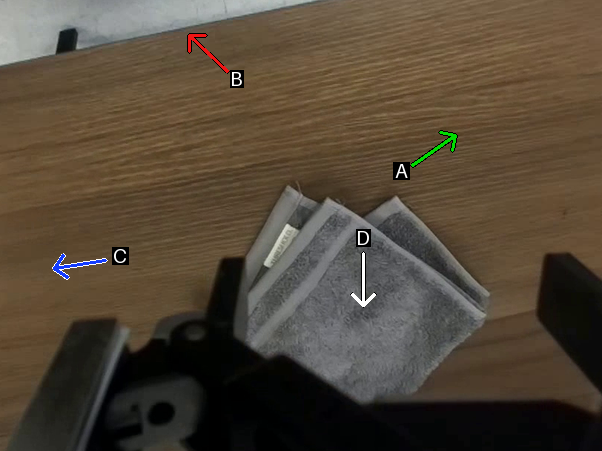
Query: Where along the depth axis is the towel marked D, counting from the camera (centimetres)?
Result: 46.5
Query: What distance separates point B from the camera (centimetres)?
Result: 40.0
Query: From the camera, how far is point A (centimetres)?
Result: 43.2
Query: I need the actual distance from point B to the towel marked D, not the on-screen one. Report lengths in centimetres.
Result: 25.8
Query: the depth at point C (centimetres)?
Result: 45.5
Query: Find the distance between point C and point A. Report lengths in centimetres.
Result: 34.6
